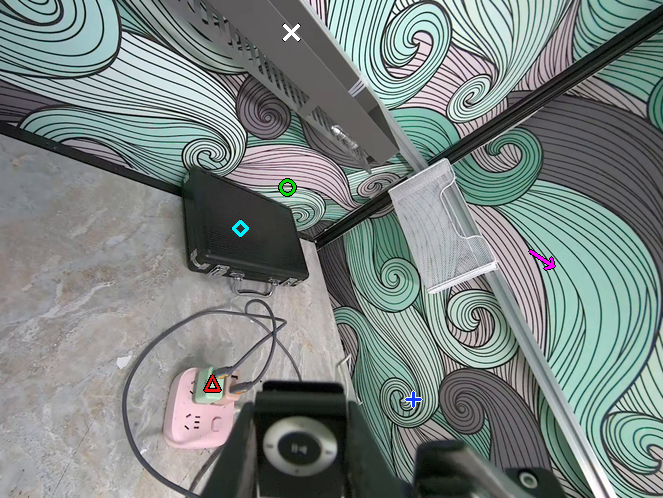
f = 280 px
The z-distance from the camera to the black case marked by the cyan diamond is 56.9 cm.
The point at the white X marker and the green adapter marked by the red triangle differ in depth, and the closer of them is the point at the white X marker.
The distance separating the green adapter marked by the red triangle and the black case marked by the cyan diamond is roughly 29.4 cm.
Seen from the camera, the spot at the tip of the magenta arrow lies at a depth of 63.9 cm.
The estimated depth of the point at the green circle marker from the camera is 72.6 cm.
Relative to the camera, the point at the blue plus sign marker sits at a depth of 73.7 cm.
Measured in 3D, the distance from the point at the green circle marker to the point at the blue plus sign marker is 60.6 cm.
